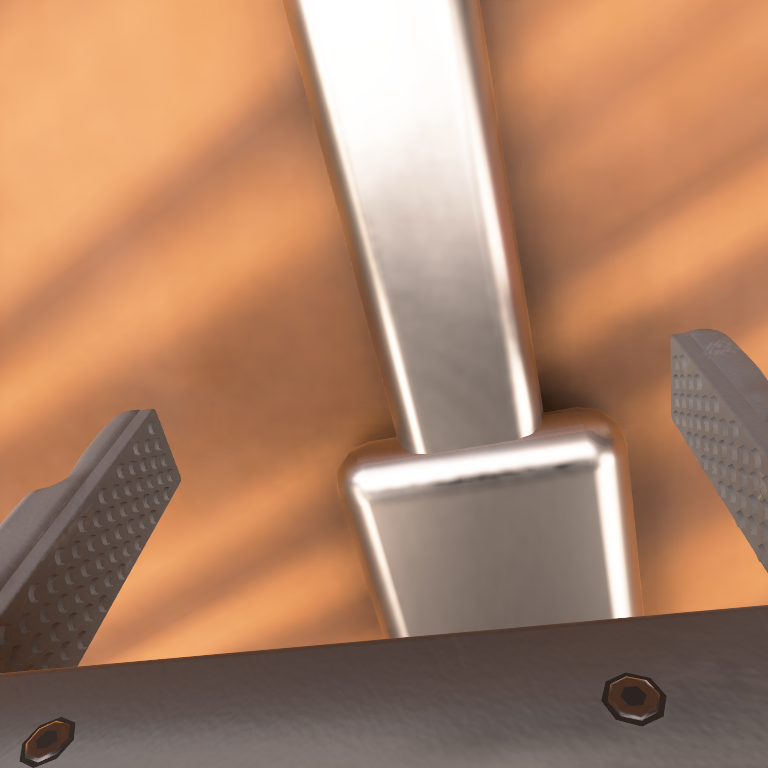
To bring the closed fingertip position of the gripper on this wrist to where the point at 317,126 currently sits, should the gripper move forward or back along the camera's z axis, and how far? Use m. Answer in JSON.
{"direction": "back", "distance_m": 0.019}

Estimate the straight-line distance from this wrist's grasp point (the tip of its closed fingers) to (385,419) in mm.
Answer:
23

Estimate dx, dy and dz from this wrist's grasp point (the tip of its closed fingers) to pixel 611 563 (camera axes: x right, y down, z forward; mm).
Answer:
(49, 37, 13)

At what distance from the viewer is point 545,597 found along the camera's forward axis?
17.1cm

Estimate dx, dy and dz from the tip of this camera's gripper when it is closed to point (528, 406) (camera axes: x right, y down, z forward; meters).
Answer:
(0.027, -0.001, 0.002)

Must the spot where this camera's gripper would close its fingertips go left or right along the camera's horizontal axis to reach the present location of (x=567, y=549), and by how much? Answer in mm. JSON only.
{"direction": "right", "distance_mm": 38}

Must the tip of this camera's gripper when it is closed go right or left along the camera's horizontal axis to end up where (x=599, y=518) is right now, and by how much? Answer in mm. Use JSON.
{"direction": "right", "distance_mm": 44}

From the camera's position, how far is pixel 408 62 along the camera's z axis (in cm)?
12.4

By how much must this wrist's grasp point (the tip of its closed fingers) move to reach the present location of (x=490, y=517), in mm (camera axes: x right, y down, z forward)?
(20, 25, 9)

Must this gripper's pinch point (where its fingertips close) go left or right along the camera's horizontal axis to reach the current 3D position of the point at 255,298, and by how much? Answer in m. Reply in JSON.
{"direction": "left", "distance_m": 0.035}

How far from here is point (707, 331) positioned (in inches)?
5.38

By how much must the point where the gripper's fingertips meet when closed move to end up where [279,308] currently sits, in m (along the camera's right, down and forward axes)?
(-0.030, -0.024, 0.011)

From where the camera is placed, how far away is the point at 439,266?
0.140 m

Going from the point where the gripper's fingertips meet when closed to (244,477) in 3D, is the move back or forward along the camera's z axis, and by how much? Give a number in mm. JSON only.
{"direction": "forward", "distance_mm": 33}

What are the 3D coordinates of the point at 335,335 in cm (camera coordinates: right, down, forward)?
(-1.2, -1.2, 16.5)

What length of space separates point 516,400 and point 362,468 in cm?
3.9

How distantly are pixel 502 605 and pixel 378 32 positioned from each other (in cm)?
13.1

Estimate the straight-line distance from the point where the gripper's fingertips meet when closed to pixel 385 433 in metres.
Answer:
0.025

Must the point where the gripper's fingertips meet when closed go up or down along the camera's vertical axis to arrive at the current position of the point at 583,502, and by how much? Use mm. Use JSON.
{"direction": "down", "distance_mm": 21}
